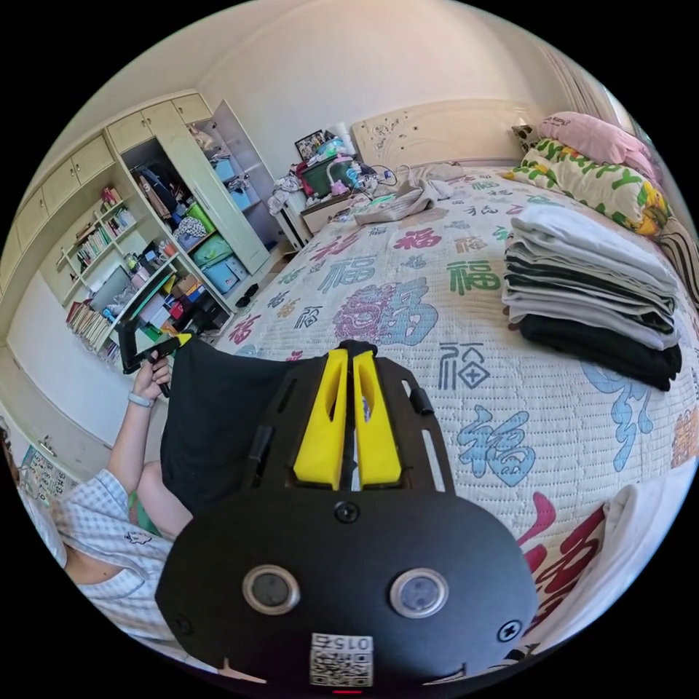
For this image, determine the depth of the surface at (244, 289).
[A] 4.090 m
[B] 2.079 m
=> B
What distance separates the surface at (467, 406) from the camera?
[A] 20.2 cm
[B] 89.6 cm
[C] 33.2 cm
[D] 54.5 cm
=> A
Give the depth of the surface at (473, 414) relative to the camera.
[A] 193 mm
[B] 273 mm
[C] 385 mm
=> A
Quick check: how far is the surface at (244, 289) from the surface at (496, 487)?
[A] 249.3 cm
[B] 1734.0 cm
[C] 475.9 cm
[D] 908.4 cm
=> A
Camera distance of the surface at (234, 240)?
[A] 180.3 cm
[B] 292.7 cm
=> A
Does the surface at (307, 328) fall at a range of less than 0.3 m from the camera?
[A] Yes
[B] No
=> B
